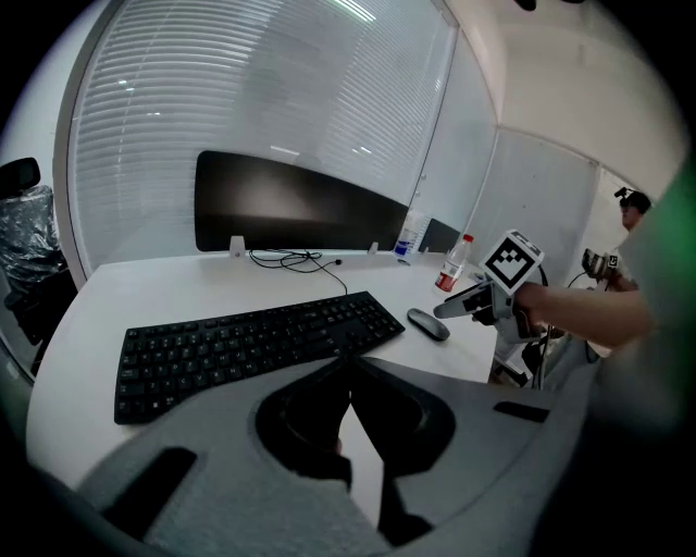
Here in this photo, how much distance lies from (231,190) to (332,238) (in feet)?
1.125

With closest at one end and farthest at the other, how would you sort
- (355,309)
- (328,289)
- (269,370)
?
(269,370) < (355,309) < (328,289)

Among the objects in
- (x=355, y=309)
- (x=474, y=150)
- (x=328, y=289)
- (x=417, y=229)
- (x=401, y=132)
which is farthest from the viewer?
(x=474, y=150)

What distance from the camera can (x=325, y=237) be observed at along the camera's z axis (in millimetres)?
547

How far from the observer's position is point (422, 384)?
61mm

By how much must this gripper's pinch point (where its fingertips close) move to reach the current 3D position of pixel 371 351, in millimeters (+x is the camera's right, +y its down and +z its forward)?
(30, 69, 145)

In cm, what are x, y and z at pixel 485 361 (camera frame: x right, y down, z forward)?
(31.9, 19.5, 29.0)

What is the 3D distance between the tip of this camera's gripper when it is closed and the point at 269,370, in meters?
0.125

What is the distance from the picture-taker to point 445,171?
0.821 metres

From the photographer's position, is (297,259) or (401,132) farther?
(401,132)

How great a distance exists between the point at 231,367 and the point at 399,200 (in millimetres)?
827

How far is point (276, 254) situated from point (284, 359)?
361 millimetres

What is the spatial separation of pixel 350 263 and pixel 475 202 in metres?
1.793

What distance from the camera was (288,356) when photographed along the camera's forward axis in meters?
0.190

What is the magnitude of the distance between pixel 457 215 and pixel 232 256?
1.606m

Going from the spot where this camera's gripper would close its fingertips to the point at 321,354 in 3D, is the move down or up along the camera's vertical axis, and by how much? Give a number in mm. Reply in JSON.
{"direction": "down", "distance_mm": 50}

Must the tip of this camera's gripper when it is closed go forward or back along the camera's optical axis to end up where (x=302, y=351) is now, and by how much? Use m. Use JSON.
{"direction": "forward", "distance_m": 0.093}

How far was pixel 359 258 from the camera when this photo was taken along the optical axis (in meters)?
0.642

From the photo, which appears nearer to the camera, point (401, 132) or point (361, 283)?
point (361, 283)

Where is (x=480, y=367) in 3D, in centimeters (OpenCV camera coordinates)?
(28.6, 19.4, 27.2)

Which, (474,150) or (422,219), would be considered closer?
(422,219)

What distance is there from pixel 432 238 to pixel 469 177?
0.702 m

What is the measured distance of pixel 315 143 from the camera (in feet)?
1.288

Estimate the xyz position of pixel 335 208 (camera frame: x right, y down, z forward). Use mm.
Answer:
(-41, -228, 510)

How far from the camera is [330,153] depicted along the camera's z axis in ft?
1.419

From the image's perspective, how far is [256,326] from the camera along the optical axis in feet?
0.681

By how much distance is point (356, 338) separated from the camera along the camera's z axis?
25.3 cm
